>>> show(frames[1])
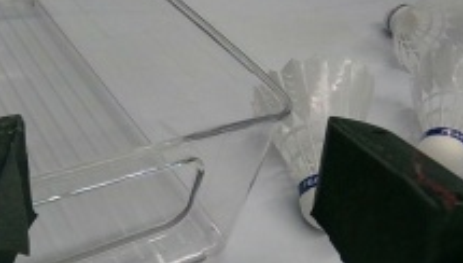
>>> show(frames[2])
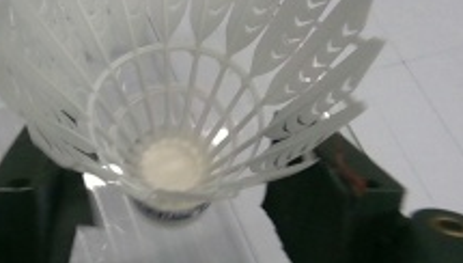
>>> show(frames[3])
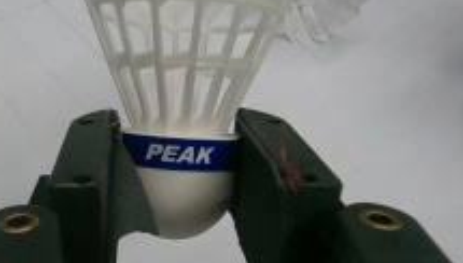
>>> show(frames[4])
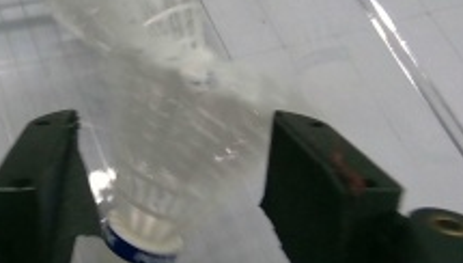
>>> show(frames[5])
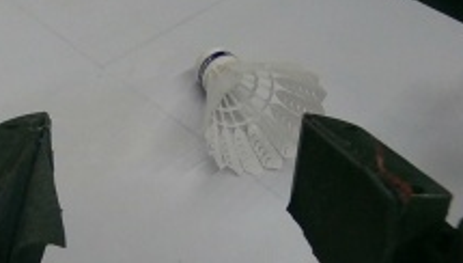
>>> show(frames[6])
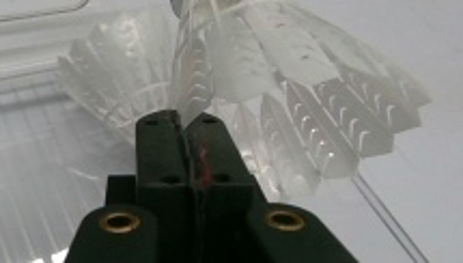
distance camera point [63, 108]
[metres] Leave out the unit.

0.247

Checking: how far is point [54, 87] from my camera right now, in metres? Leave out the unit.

0.254

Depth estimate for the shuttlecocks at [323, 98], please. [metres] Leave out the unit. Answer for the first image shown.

0.239

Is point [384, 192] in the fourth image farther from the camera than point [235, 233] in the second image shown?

Nope.

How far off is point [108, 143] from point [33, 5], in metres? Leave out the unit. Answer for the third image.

0.213

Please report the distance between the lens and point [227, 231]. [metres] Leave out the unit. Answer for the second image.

0.185

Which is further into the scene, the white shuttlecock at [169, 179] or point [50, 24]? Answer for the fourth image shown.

point [50, 24]

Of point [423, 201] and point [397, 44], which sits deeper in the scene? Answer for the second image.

point [397, 44]

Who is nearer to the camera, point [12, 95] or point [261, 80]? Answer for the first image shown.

point [261, 80]

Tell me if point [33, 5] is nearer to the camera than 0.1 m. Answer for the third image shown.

Nope.

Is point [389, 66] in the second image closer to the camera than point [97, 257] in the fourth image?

Nope.

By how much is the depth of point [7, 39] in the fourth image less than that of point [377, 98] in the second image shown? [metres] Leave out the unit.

0.051

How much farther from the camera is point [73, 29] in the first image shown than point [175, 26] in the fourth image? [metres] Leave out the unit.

0.157

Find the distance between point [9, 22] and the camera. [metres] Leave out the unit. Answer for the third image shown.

0.253

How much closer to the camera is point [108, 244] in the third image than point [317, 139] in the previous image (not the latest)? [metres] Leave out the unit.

0.022

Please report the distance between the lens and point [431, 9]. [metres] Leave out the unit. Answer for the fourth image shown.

0.279

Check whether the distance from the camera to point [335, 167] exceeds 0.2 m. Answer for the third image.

Yep.

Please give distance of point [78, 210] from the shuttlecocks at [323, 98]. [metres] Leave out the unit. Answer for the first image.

0.128

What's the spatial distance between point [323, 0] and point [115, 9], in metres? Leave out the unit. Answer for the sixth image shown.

0.167

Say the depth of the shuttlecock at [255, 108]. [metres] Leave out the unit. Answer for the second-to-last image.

0.268

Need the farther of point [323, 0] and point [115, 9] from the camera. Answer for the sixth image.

point [323, 0]

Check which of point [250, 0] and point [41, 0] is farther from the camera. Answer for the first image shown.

point [250, 0]

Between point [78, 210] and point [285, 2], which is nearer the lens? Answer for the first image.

point [78, 210]

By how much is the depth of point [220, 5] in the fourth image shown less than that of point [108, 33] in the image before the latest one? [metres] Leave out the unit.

0.065

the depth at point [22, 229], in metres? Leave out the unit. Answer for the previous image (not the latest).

0.081

